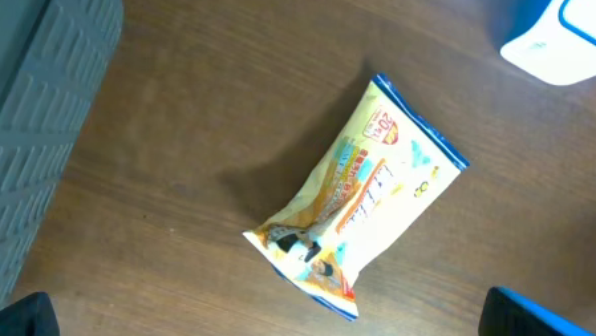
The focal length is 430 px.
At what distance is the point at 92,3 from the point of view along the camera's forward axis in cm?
24.6

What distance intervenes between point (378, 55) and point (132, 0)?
0.830 feet

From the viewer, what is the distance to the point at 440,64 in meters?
0.47

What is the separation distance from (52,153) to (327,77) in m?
0.27

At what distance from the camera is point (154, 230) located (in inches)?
16.20

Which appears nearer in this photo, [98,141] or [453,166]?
[98,141]

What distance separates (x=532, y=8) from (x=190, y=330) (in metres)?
0.48

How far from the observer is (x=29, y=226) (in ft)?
1.06

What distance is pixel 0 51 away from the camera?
0.13 m

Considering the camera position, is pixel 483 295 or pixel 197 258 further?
pixel 483 295

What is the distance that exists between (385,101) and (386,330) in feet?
0.79

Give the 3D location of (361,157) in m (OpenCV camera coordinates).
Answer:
(0.061, -0.010, 0.420)

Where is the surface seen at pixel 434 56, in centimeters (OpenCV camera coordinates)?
(14.6, -11.9, 46.7)

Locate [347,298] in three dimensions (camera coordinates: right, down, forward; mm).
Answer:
(44, 119, 398)

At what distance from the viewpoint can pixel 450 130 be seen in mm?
473

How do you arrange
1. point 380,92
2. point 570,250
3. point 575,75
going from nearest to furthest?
1. point 380,92
2. point 575,75
3. point 570,250

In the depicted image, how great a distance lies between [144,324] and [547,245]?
44.5 centimetres

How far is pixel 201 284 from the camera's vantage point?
1.383 feet

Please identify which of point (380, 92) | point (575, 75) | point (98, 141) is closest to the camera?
point (98, 141)

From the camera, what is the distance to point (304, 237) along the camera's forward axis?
0.39 metres

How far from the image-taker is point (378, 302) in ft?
1.51

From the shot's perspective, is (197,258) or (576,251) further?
(576,251)
